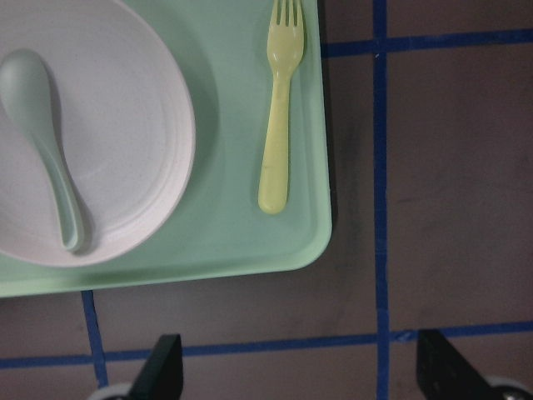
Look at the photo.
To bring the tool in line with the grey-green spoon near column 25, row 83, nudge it left.
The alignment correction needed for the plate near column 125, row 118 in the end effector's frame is 12 cm left and 10 cm up.
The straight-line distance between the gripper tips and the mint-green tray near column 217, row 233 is 16 cm.
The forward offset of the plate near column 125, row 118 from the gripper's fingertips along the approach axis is 13 cm.
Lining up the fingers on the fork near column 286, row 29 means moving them 0 cm left and 17 cm up.
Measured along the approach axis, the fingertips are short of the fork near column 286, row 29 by 13 cm.
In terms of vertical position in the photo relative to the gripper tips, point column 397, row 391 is further down.
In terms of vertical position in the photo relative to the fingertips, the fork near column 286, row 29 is further up.
